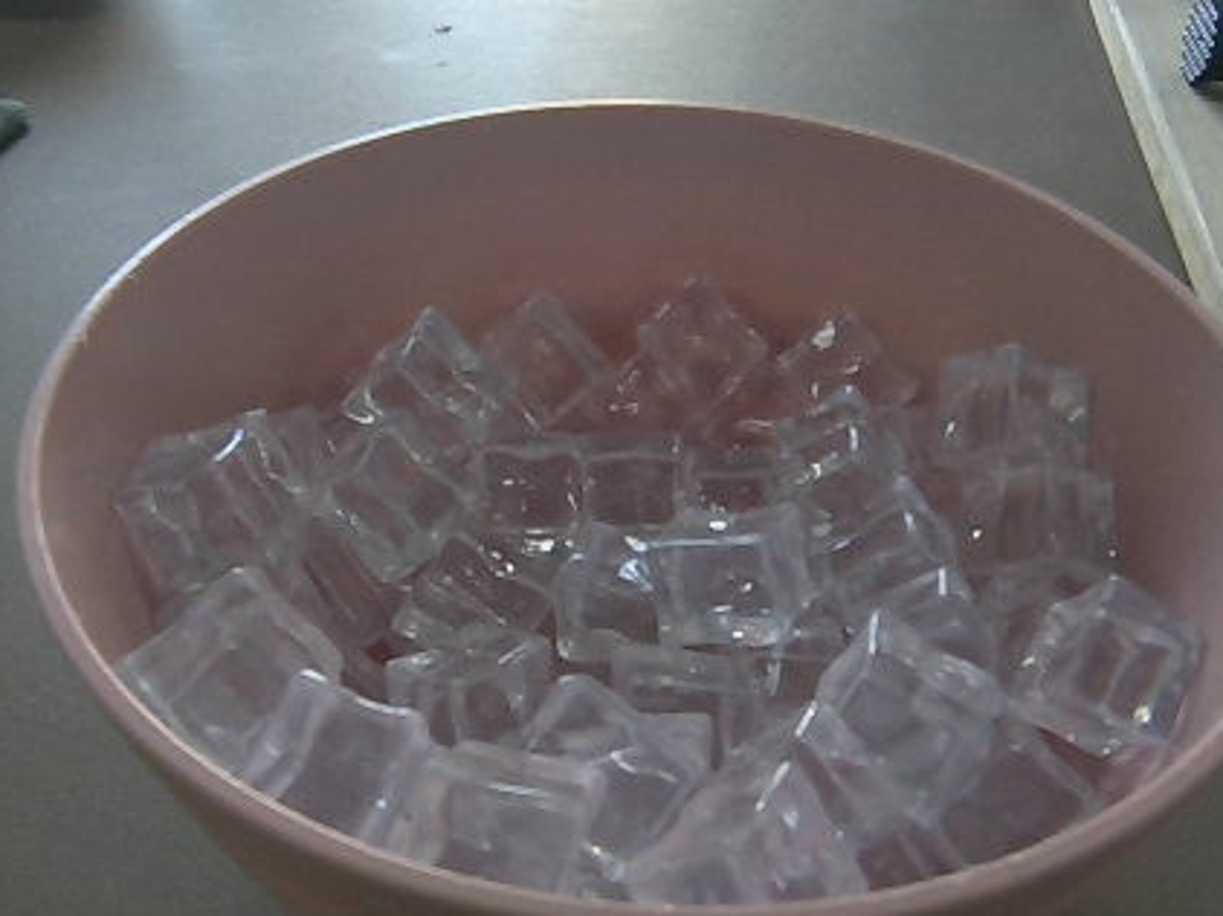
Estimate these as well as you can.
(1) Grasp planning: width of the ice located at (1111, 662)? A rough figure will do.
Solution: 3 cm
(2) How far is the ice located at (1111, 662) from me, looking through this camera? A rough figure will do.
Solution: 22 cm
